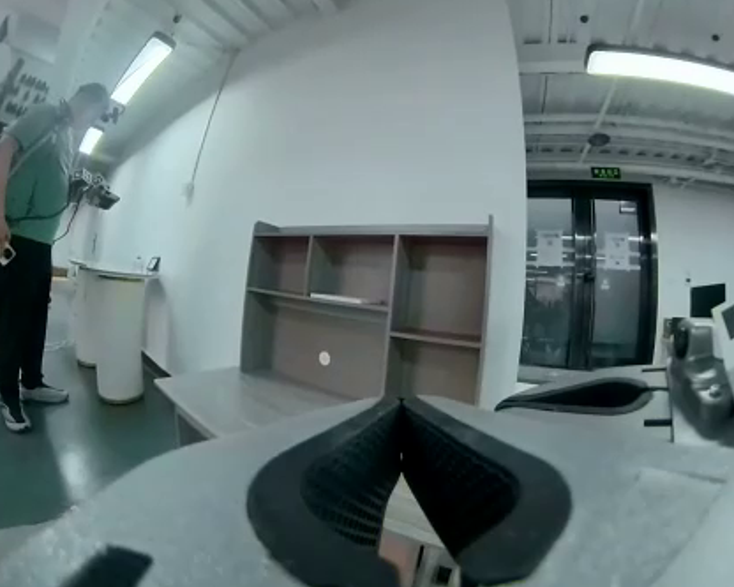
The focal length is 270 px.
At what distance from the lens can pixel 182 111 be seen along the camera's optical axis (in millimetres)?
1890

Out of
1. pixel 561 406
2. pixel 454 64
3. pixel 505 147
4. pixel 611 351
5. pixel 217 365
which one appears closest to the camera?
pixel 561 406

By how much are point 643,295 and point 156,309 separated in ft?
16.150

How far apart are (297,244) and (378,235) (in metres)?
0.440

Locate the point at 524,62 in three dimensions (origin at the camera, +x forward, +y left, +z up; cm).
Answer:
(121.8, -103.3, 156.0)

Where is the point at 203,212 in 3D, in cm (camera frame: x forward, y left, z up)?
(146.5, 99.9, 47.1)

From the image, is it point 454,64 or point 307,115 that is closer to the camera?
point 454,64

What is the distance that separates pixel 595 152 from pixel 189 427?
417.6 centimetres

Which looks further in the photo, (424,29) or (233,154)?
(233,154)

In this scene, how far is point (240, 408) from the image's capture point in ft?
2.411

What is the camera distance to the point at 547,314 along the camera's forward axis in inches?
112.43

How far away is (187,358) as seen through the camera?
1.492 meters

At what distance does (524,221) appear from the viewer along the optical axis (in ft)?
2.210

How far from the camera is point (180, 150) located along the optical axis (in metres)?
1.762

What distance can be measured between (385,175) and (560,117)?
2.119 metres

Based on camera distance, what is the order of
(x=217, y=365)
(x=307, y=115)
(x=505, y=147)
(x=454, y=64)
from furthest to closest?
1. (x=217, y=365)
2. (x=307, y=115)
3. (x=454, y=64)
4. (x=505, y=147)

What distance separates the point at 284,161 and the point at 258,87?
735mm

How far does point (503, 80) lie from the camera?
68.8cm

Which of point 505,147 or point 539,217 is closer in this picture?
point 505,147

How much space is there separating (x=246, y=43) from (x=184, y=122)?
0.843m

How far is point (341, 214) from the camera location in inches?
38.38

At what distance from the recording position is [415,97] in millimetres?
845

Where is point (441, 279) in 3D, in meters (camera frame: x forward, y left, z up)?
(0.781, -0.226, 0.041)
